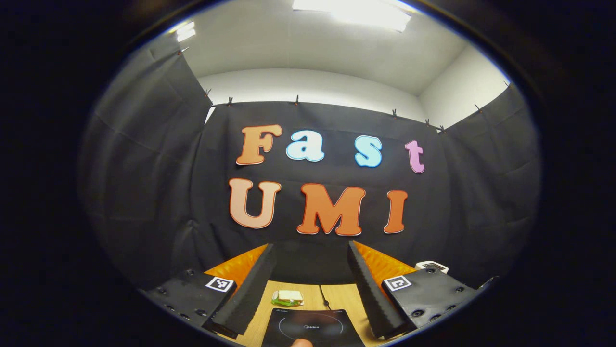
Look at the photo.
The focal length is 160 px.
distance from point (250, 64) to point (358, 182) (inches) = 115.2
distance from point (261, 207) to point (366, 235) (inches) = 24.2
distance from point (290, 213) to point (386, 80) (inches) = 115.0
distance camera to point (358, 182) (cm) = 79.6
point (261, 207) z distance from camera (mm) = 777
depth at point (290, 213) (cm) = 76.9
